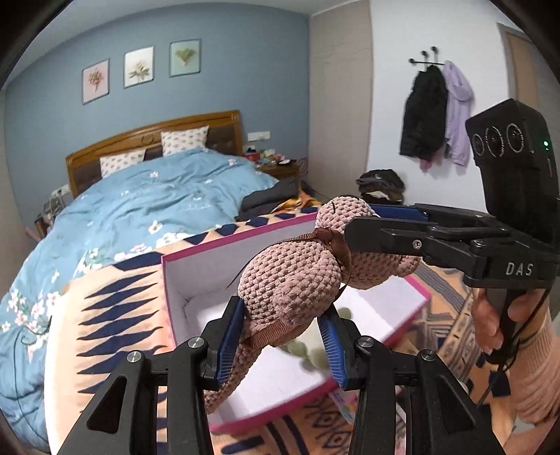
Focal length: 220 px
i need the depth for the point at [232, 201]
[m] Roughly is fine. Reply in plain English.
The distance between the lens and the point at [232, 201] is 1.0 m.
If you measured straight from the point at [232, 201] to the point at [383, 82] with a ruler, what would you get in m? Roughly is fine. Reply in plain English.
The 3D distance between the point at [232, 201] and the point at [383, 82] comes to 1.5 m.
Of the point at [247, 131] and the point at [109, 148], is the latter farther from the camera? Return a boolean.
false
If I'm looking through this camera, how far away is the point at [346, 100] in m? Roughly is fine. Reply in plain English.
The point at [346, 100] has a depth from the camera of 1.6 m.
Is the point at [220, 144] more remote from the camera than the point at [383, 82]? Return a boolean.
true
How much distance separates the camera from the point at [330, 257] in m? Roughly is fine. Reply in plain English.
The point at [330, 257] lies at roughly 0.1 m from the camera.
